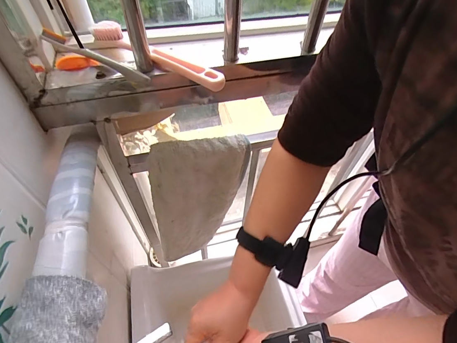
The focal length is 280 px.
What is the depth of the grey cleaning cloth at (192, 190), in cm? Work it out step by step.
Opposite edges: (177, 140), (177, 260)
Physical size ≈ 28.0 cm
Apparent size = 260 - 140 = 120 px
Depth = focal length · physical size / apparent size = 280 · 28.0 / 120 = 65.3 cm
